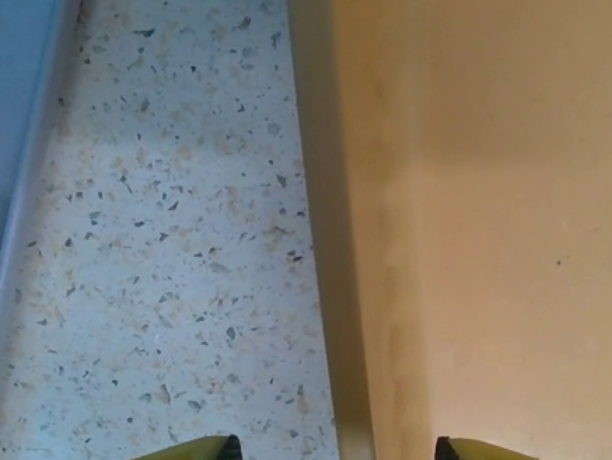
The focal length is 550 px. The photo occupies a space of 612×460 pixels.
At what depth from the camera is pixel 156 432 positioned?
0.526 feet

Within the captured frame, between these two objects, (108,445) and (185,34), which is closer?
(185,34)

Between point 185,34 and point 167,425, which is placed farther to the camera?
point 167,425

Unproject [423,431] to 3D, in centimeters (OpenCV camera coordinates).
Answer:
(3.3, 5.7, 14.9)

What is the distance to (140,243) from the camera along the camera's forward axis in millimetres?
148

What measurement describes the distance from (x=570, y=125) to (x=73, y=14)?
12.1 centimetres

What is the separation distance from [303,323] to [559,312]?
0.067 m

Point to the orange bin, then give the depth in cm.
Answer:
(555,209), 13.1 cm

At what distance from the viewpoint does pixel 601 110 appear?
126 mm

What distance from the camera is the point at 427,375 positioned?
14.5 cm

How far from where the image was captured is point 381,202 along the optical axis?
135mm

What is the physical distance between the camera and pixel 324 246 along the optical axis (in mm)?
139

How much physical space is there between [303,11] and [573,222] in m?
0.082

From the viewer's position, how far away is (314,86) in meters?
0.130

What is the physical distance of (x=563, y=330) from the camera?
0.456 feet

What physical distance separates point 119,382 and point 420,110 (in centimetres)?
11.2

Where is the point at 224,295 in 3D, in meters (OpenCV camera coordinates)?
(-0.022, 0.018, 0.147)
